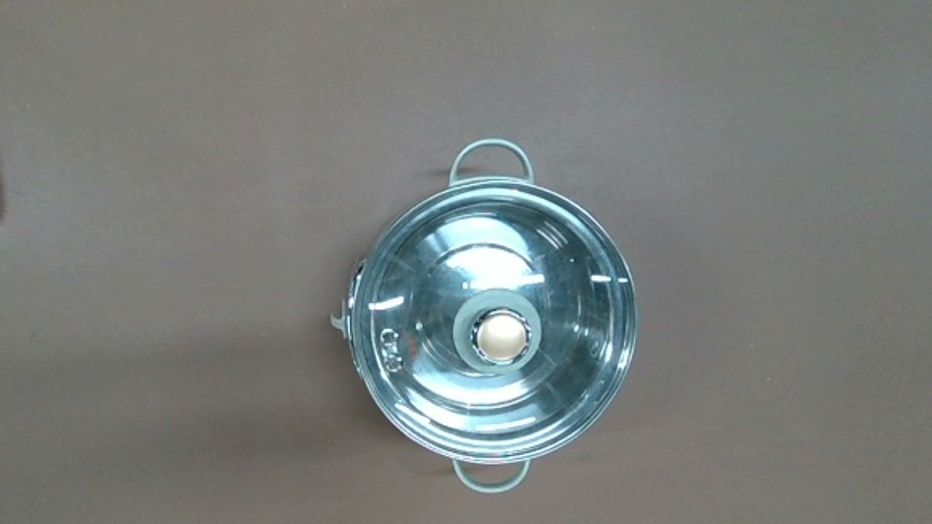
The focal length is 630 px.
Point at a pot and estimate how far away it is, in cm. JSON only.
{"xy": [499, 324], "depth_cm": 48.4}
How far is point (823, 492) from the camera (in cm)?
67.3
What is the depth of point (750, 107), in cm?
62.7
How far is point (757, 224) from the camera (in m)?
0.641
